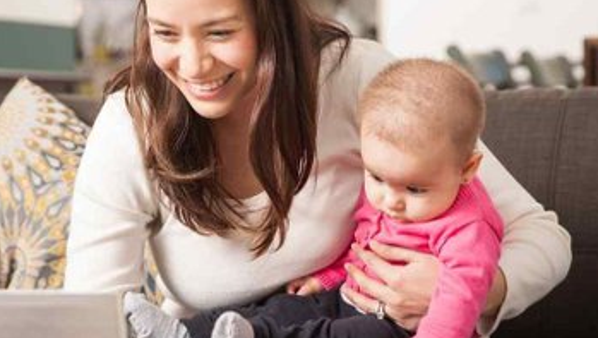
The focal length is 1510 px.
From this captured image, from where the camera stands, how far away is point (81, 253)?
1.86 m

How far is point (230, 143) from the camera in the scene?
6.28ft

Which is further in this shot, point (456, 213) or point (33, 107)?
point (33, 107)

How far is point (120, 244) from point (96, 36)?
23.6 feet

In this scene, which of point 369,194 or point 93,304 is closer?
point 93,304

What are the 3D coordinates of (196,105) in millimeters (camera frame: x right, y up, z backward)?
(-118, 73, -1732)

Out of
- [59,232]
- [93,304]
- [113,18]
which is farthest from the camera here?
[113,18]

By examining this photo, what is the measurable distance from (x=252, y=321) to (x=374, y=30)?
25.7 feet

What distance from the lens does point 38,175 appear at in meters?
2.35

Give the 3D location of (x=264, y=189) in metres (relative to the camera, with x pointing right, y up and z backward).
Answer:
(-0.04, -0.03, -1.86)

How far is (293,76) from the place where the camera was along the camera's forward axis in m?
1.79

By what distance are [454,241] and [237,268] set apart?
0.98ft

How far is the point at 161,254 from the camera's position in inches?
76.4

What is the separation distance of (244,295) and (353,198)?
19cm

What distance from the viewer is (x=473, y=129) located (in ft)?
5.76

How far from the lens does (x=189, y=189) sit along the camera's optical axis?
6.06ft

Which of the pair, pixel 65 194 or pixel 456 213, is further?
pixel 65 194

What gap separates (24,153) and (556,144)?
0.83m

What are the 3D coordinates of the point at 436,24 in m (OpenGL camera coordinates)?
(0.72, 0.76, -8.00)

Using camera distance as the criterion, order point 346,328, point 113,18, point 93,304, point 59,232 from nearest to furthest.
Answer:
point 93,304 < point 346,328 < point 59,232 < point 113,18

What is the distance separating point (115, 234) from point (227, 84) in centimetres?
25

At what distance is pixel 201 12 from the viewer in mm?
1707

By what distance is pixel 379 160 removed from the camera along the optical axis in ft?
5.74
